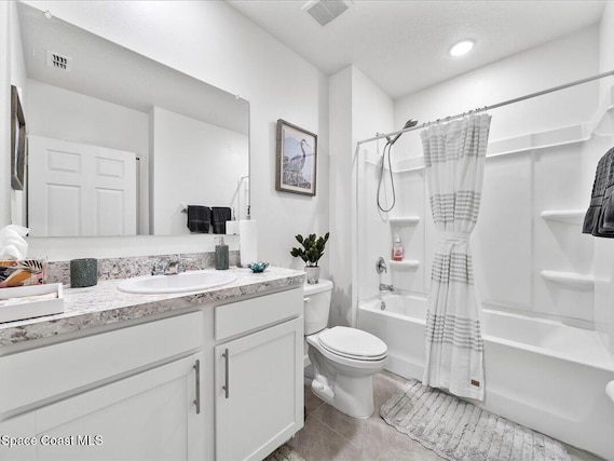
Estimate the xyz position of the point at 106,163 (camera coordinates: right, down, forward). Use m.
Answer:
(-0.94, -0.31, 1.23)

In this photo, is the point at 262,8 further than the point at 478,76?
No

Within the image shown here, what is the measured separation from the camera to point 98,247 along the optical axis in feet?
3.97

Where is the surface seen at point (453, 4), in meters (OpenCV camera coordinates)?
(0.94, -1.44, 1.71)

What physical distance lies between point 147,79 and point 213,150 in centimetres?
46

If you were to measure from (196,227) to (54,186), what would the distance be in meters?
0.63

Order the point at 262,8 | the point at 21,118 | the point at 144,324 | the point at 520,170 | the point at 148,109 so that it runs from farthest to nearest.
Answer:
the point at 520,170 → the point at 262,8 → the point at 148,109 → the point at 21,118 → the point at 144,324

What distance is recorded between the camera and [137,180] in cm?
132

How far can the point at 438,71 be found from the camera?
242 centimetres

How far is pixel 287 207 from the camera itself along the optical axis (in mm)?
2058

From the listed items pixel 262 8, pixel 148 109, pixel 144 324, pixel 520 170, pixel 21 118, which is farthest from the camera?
pixel 520 170

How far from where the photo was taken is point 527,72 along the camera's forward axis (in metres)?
2.18

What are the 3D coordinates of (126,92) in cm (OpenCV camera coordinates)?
(-90, -69, 131)

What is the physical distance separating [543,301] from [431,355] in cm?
106

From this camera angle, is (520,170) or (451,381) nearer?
(451,381)

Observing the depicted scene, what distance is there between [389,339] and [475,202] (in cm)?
121

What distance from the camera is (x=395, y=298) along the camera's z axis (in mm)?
2623

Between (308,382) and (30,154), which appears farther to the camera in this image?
(308,382)

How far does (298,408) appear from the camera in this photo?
137 centimetres

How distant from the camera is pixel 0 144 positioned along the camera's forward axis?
0.94m

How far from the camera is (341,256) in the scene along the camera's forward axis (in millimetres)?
2328

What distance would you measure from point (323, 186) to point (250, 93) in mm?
957

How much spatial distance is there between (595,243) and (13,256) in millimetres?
3120
